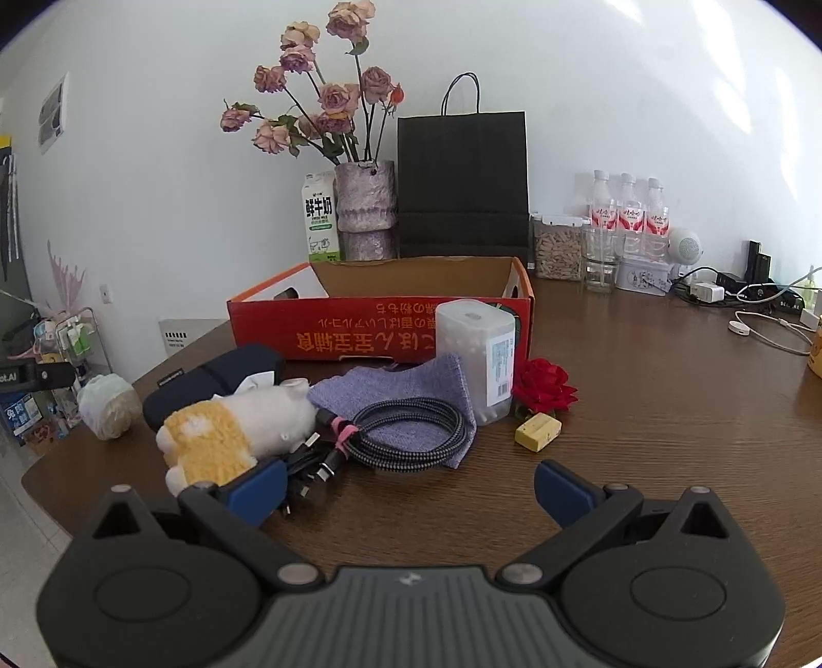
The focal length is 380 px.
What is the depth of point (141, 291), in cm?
117.2
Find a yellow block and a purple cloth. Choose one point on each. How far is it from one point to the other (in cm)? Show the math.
Yellow block: at (537, 432), depth ≈ 26.7 cm
Purple cloth: at (401, 391), depth ≈ 34.5 cm
Offset across the image ≈ 10.4 cm
Depth offset = 34.5 - 26.7 = 7.8 cm
Distance = sqrt(offset across the image^2 + depth offset^2) = sqrt(10.4^2 + 7.8^2) = 13.0 cm
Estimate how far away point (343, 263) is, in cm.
58.8
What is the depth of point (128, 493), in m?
0.069
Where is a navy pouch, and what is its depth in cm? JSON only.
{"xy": [216, 378], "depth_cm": 30.7}
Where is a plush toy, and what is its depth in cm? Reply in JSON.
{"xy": [231, 432], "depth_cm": 22.3}
